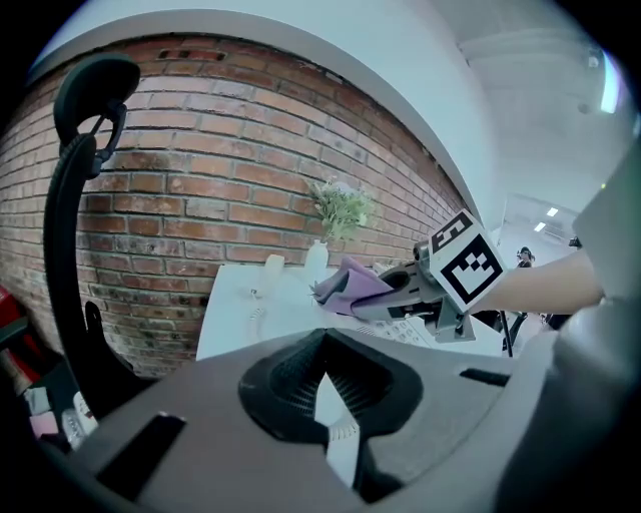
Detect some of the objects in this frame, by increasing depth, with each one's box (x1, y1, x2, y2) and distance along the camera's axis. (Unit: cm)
1. green plant: [309, 180, 374, 241]; 40.1 cm
2. white vase: [304, 239, 329, 285]; 41.5 cm

